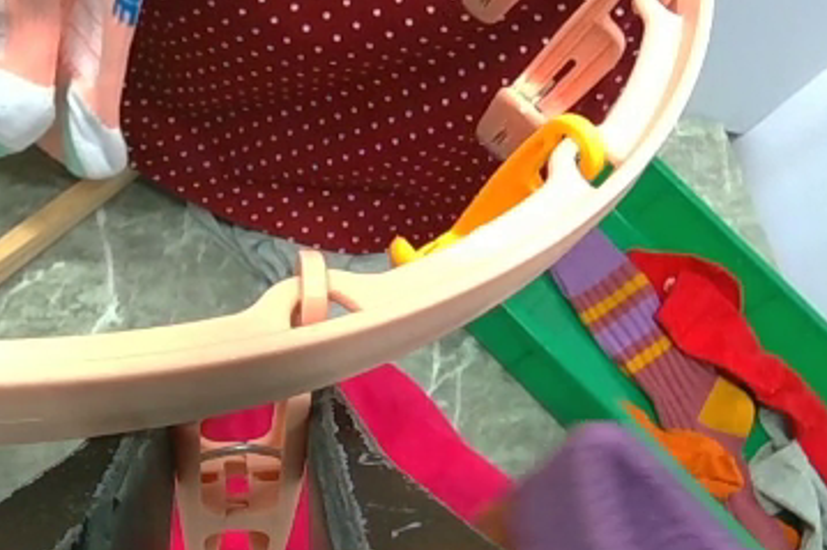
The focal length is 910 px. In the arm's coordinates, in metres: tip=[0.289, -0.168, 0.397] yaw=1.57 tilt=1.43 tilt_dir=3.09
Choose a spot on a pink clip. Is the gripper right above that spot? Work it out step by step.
Pink clip: at (243, 484)
Going straight down, the gripper lands at: (246, 402)
Error right in the picture ~ 0.001 m
Error up in the picture ~ -0.012 m
Picture right, in the arm's axes = (cos(yaw), sin(yaw)) = (cos(1.57), sin(1.57)) = (0.001, 1.000)
Picture up, in the arm's axes = (-sin(yaw), cos(yaw)) = (-1.000, 0.001)
Move = error right * picture right + error up * picture up = 0.001 * (0.001, 1.000) + (-0.012) * (-1.000, 0.001) = (0.012, 0.001) m
New position = tip + move = (0.289, -0.168) + (0.012, 0.001) = (0.301, -0.167) m
Distance to move = sqrt(0.012**2 + 0.001**2) = 0.012 m
Lined up (within 0.02 m)? 0.012 < 0.02, so yes
